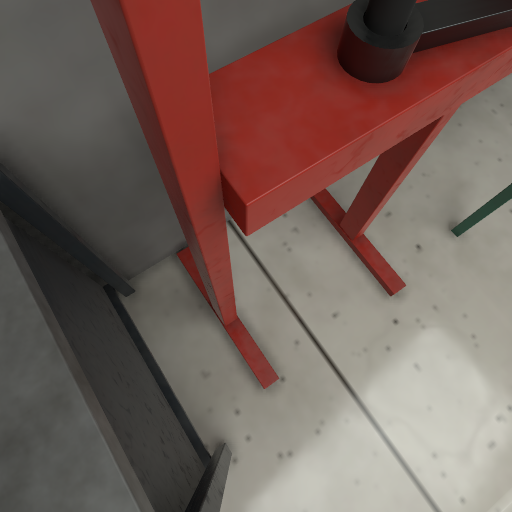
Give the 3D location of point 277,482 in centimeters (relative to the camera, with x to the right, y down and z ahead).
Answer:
(6.6, 69.7, 114.6)

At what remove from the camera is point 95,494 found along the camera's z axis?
35.3 cm

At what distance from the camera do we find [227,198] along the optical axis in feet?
1.500

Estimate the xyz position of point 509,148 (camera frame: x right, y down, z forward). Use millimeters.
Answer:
(1080, -458, 1587)

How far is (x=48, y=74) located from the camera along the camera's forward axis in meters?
0.570

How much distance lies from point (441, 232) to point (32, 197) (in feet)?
4.472

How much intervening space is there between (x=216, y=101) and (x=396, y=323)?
3.655ft

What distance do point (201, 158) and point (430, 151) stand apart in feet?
4.849

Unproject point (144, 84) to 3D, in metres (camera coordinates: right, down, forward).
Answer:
(-0.079, -0.122, 0.265)

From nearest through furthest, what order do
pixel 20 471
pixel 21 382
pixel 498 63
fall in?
pixel 20 471, pixel 21 382, pixel 498 63

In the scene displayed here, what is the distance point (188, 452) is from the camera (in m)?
0.953

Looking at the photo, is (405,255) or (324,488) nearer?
(324,488)

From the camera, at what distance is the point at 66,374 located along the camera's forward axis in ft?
1.273

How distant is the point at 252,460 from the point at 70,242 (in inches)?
33.32

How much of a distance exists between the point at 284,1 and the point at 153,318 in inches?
39.74

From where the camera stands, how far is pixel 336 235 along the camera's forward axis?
1.430 metres

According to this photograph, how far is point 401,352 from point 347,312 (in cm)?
22.4

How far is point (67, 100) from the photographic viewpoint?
2.047 feet

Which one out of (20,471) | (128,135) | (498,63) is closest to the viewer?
(20,471)

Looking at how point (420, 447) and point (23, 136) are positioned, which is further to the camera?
point (420, 447)

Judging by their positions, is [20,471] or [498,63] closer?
[20,471]

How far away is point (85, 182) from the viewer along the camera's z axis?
2.651 ft

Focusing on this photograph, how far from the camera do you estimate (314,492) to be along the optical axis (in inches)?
44.89
